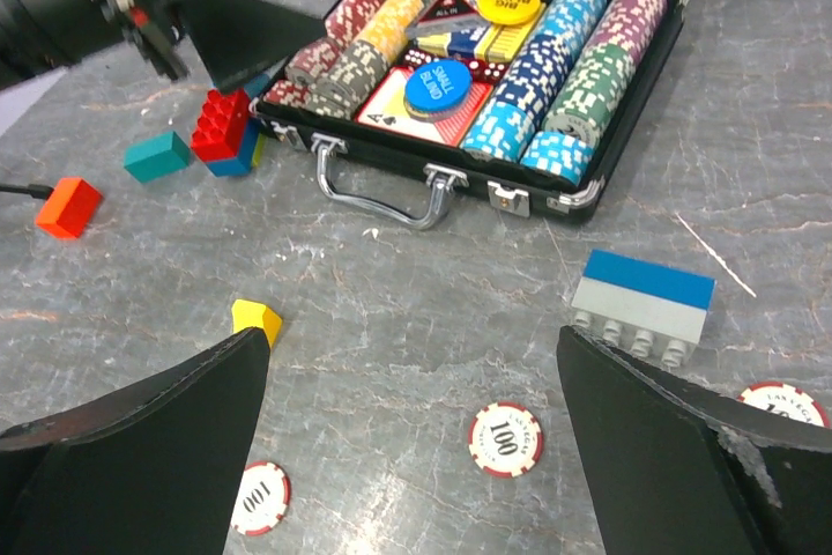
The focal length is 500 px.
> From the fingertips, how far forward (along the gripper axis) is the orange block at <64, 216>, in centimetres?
about 24 centimeters
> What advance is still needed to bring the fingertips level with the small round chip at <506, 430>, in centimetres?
about 3 centimeters
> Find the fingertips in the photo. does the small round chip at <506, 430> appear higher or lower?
lower
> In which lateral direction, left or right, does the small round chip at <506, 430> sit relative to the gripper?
right
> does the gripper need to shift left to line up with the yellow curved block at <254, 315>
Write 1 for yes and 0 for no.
1
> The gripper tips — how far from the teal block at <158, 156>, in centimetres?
about 40 centimeters
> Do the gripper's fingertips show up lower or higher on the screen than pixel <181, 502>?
higher
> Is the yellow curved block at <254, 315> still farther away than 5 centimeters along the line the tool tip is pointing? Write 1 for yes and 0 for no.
1
